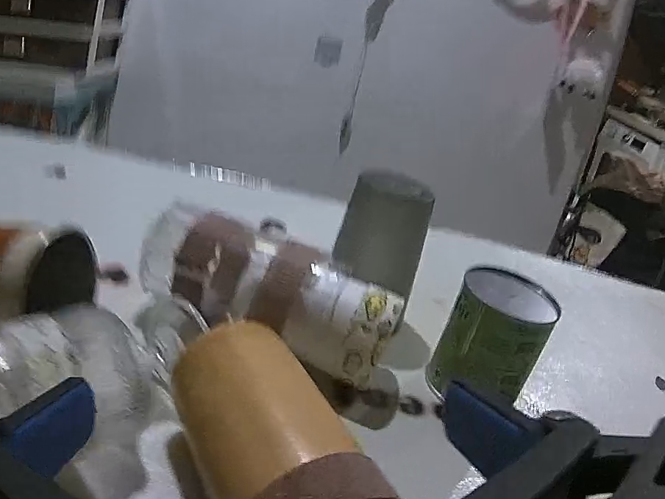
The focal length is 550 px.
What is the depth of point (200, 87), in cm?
123.1
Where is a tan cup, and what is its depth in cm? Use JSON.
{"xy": [272, 425], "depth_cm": 22.1}
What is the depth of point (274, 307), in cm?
34.2
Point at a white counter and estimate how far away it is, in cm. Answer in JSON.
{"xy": [640, 366], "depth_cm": 45.4}
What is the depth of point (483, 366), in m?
0.341
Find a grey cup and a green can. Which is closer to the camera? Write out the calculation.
Grey cup: at (382, 234), depth ≈ 39.9 cm
Green can: at (493, 337), depth ≈ 33.2 cm
Depths: 33.2 < 39.9
Answer: green can
